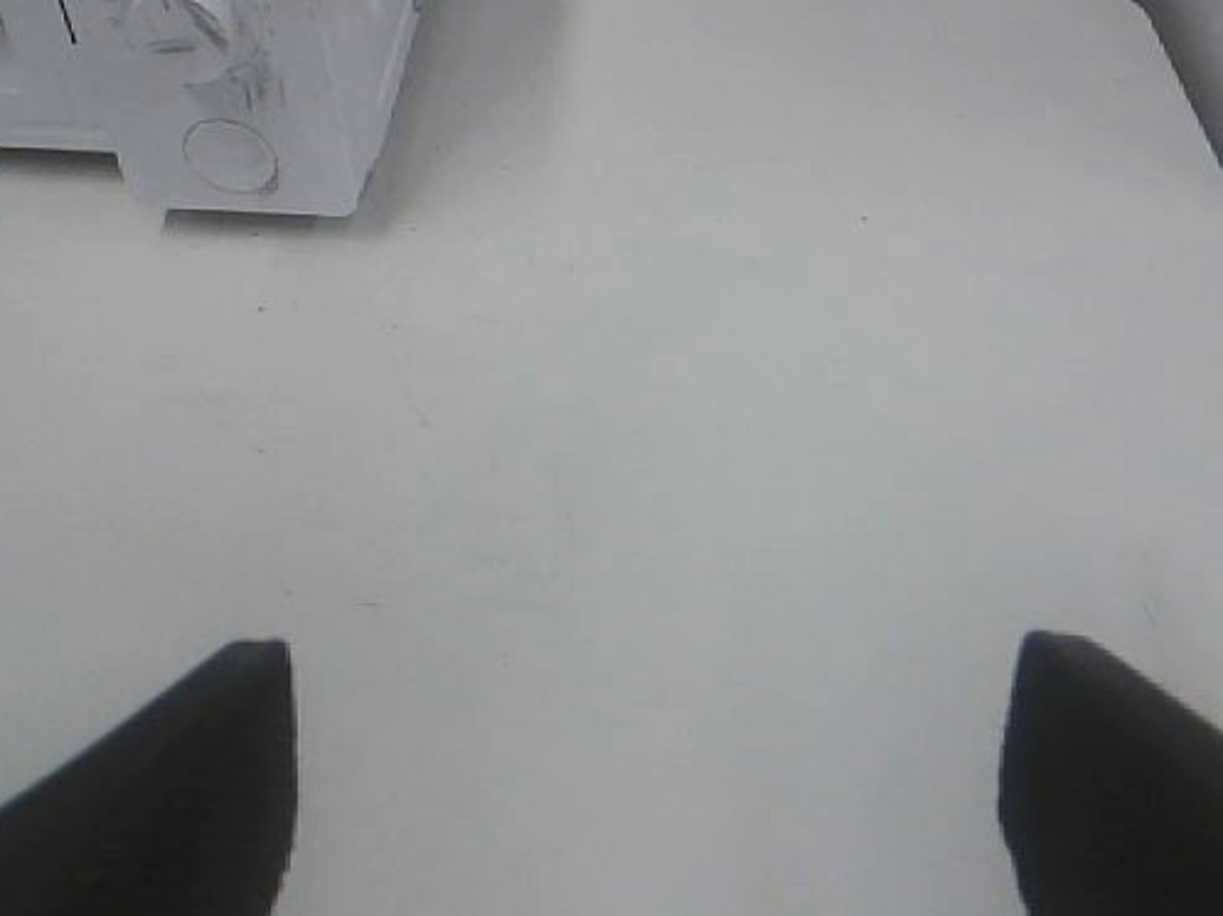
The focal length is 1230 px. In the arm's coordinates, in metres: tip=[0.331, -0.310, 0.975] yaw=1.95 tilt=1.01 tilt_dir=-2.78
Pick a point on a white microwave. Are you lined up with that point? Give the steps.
White microwave: pixel (190, 20)
Where the gripper would land, going straight down: below the picture
Error right in the picture ~ -0.149 m
Error up in the picture ~ 0.322 m
Picture right, in the arm's axes = (cos(yaw), sin(yaw)) = (cos(1.95), sin(1.95)) = (-0.370, 0.929)
Picture up, in the arm's axes = (-sin(yaw), cos(yaw)) = (-0.929, -0.370)
Move = error right * picture right + error up * picture up = -0.149 * (-0.370, 0.929) + 0.322 * (-0.929, -0.370) = (-0.244, -0.258) m
New position = tip + move = (0.331, -0.310) + (-0.244, -0.258) = (0.087, -0.568) m
Length of the move = sqrt((-0.244)**2 + (-0.258)**2) = 0.355 m
Lined up (within 0.02 m)? 0.355 >= 0.02, so no
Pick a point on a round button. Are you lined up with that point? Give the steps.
Round button: pixel (235, 158)
Where the gripper would land, going straight down: below the picture
Error right in the picture ~ -0.152 m
Error up in the picture ~ 0.334 m
Picture right, in the arm's axes = (cos(yaw), sin(yaw)) = (cos(1.95), sin(1.95)) = (-0.370, 0.929)
Picture up, in the arm's axes = (-sin(yaw), cos(yaw)) = (-0.929, -0.370)
Move = error right * picture right + error up * picture up = -0.152 * (-0.370, 0.929) + 0.334 * (-0.929, -0.370) = (-0.254, -0.265) m
New position = tip + move = (0.331, -0.310) + (-0.254, -0.265) = (0.077, -0.575) m
Length of the move = sqrt((-0.254)**2 + (-0.265)**2) = 0.367 m
Lined up (within 0.02 m)? 0.367 >= 0.02, so no
